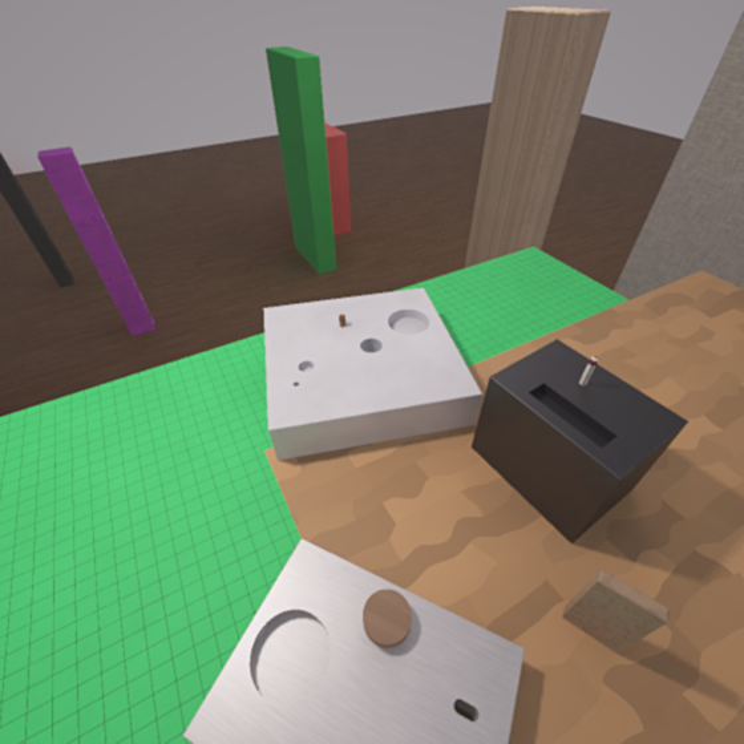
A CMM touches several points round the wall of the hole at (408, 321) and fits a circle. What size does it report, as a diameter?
38 mm

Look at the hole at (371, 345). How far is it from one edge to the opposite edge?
19 mm

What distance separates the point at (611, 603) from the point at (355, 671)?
127 mm

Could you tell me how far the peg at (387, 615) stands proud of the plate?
8 mm

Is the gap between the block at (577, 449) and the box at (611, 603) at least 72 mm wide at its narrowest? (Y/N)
N

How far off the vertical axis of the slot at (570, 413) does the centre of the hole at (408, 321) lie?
165 mm

